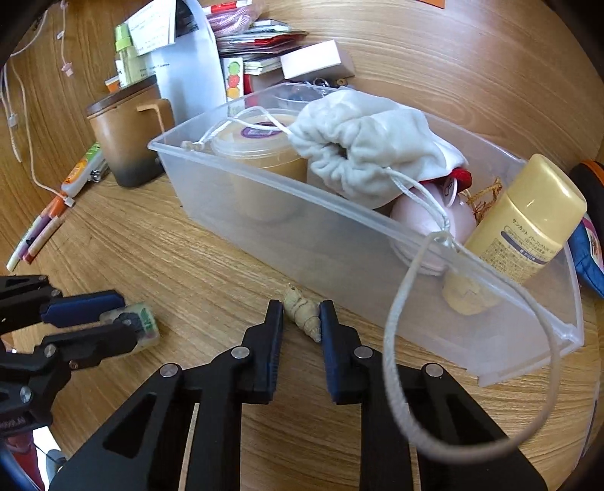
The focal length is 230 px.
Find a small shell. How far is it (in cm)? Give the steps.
Position in the image: (302, 317)
Opposite edges: (295, 323), (314, 302)
Apparent size = sqrt((314 - 295)**2 + (323 - 302)**2) = 28 px
Real size ~ 1.5 cm
Depth = focal length * real size / apparent size = 230 * 1.5 / 28 = 12.3 cm
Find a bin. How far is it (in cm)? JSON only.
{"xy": [339, 249], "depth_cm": 8.9}
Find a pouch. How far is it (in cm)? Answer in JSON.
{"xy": [362, 143], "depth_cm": 8.2}
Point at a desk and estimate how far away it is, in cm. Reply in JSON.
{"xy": [188, 272], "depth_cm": 14.8}
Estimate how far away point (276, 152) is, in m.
0.119
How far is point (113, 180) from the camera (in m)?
0.233
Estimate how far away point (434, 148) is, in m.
0.090
